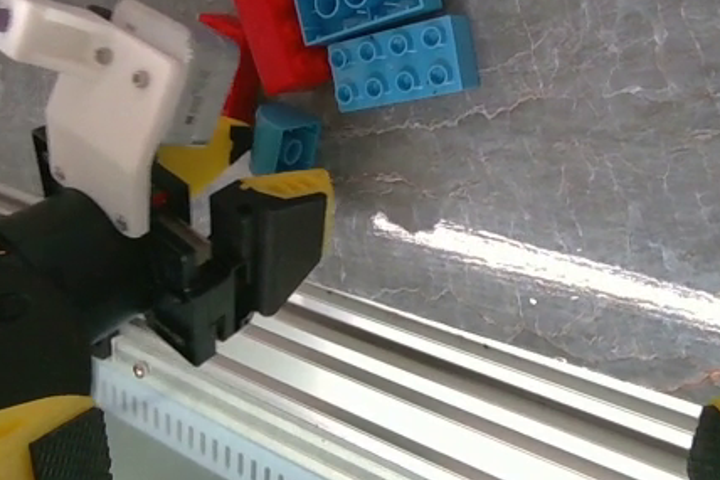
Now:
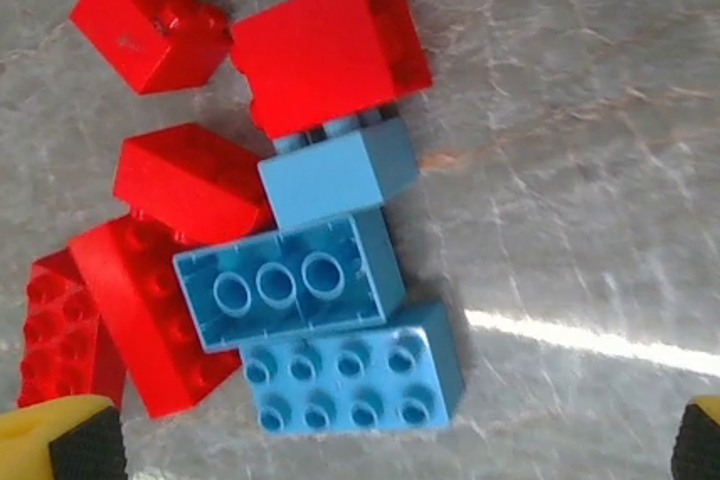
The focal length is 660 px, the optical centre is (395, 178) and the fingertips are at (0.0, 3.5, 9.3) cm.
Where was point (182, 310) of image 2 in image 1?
[293, 18]
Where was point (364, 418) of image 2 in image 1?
[405, 84]
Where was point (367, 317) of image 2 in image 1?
[412, 7]
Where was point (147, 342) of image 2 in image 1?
[269, 37]
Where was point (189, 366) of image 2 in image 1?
[295, 57]
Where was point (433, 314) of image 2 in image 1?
[458, 15]
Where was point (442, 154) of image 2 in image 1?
out of view
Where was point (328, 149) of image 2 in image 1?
out of view
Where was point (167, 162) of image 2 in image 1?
out of view
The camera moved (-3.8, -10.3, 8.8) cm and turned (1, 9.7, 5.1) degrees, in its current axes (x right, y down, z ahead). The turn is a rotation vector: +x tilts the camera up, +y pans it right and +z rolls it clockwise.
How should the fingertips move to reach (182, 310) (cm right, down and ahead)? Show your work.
Same point in image 1: (293, 18)
Lens distortion: small
With the camera's turn undone = (293, 18) rotated by (-1, -9.7, -5.1) degrees = (161, 39)
Parallax in y = 39 - 310 = -271 px
Pixels from centre = 39 - 178 = -139 px
Depth = (focal length * move down - pixels from centre * move ahead) / parallax = (660 * (-10.3) - (-139) * 8.8) / (-271) = (-6798 - (-1223.2)) / (-271) = -5574.8 / (-271) = 20.6 cm
Right of the camera = (x - centre x) * depth / focal length = (182 - 395) * 20.6 / 660 = -6.6 cm
Down from the camera = (y - centre y) * depth / focal length = (310 - 178) * 20.6 / 660 = 4.1 cm
From the fingertips = (right, down, depth) - fingertips = (-6.6, 4.1, 20.6) - (0.0, 3.5, 9.3) = (-6.6, 0.6, 11.3) cm
Between the fingers? no
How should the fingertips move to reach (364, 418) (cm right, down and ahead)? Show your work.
Same point in image 1: (405, 84)
Lens distortion: small
With the camera's turn undone = (405, 84) rotated by (-1, -9.7, -5.1) degrees = (285, 99)
Parallax in y = 99 - 418 = -319 px
Pixels from centre = 99 - 178 = -79 px
Depth = (focal length * move down - pixels from centre * move ahead) / parallax = (660 * (-10.3) - (-79) * 8.8) / (-319) = (-6798 - (-695.2)) / (-319) = -6102.8 / (-319) = 19.1 cm
Right of the camera = (x - centre x) * depth / focal length = (364 - 395) * 19.1 / 660 = -0.9 cm
Down from the camera = (y - centre y) * depth / focal length = (418 - 178) * 19.1 / 660 = 6.9 cm
From the fingertips = (right, down, depth) - fingertips = (-0.9, 6.9, 19.1) - (0.0, 3.5, 9.3) = (-0.9, 3.4, 9.8) cm
Between the fingers? no
